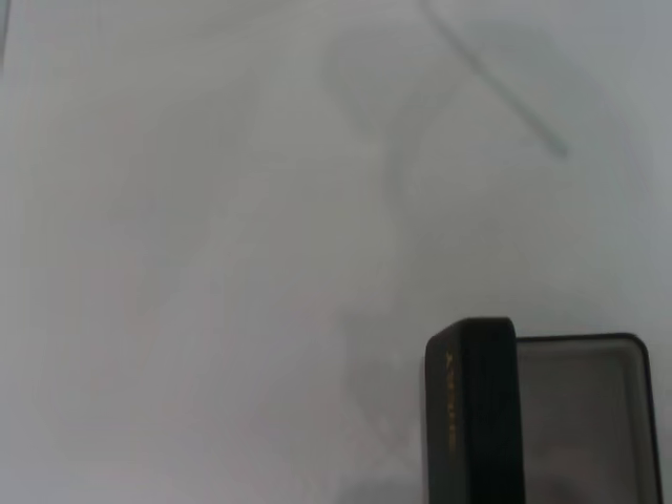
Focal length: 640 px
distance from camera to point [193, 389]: 32 centimeters.
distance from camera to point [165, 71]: 38 centimeters.
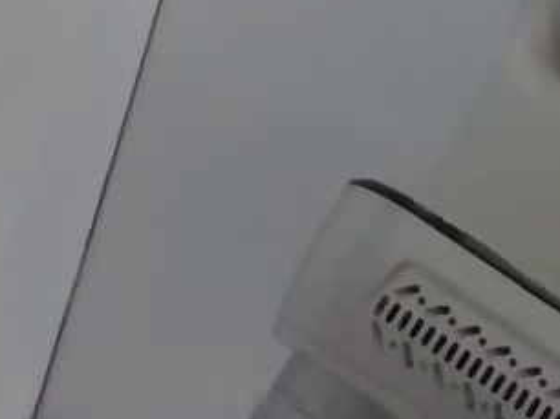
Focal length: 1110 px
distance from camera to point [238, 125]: 98 centimeters.
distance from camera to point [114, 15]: 93 centimeters.
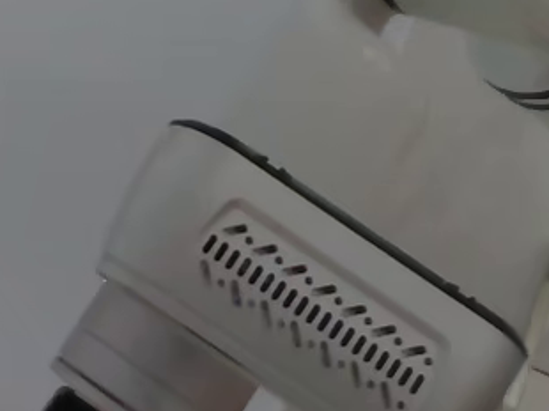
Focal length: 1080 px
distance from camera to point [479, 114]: 208 centimeters.
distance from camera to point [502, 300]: 206 centimeters.
